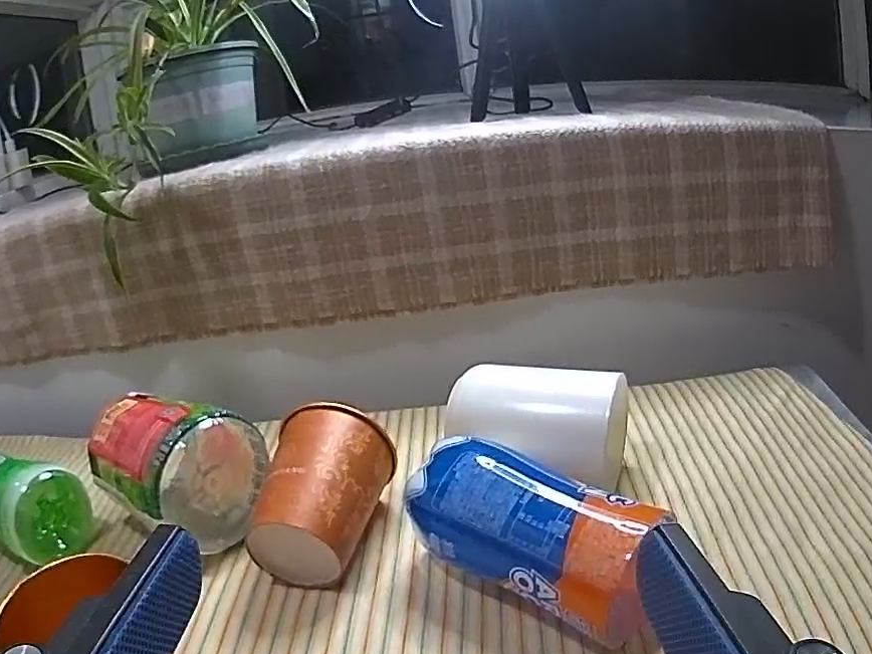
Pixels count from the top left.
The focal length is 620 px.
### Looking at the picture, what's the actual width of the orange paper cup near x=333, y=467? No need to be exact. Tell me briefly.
About 56mm across.

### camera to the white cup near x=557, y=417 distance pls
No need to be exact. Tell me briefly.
Somewhere near 312mm.

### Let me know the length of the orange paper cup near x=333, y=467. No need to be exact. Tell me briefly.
99mm end to end.

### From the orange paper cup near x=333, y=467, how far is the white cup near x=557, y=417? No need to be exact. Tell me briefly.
Around 117mm.

